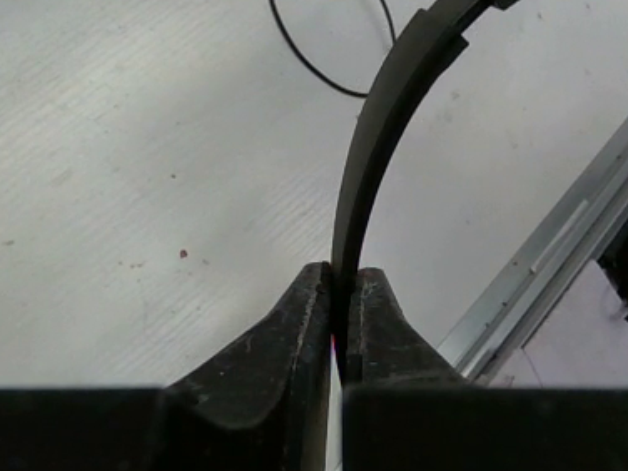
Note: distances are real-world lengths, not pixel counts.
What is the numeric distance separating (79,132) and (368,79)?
0.164 m

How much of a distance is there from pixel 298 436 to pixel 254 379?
11mm

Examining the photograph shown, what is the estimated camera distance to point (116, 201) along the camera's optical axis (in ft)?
1.071

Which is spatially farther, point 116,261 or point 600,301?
point 600,301

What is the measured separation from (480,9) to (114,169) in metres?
0.252

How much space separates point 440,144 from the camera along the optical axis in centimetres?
40.5

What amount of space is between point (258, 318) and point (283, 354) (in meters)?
0.260

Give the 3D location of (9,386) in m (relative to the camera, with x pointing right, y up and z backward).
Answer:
(-0.135, -0.067, -0.304)

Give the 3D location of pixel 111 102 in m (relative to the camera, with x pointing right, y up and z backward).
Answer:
(-0.099, 0.065, -0.327)

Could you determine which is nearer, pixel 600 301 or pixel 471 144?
pixel 471 144

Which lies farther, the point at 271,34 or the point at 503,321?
the point at 503,321

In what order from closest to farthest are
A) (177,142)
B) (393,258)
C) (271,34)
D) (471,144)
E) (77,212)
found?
(77,212) → (177,142) → (271,34) → (393,258) → (471,144)

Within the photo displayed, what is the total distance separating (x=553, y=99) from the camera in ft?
1.467

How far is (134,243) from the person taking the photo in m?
0.329

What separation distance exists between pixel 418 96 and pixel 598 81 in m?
0.413

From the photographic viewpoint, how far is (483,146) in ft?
1.375

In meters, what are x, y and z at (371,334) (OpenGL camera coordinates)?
(0.009, -0.015, -0.102)

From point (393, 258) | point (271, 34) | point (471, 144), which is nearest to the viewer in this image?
point (271, 34)

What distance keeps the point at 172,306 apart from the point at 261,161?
0.089 m

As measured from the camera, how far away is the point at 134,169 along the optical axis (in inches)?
13.01

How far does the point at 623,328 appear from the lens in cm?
46.3

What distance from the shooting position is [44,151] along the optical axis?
0.314 metres

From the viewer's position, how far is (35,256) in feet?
1.020
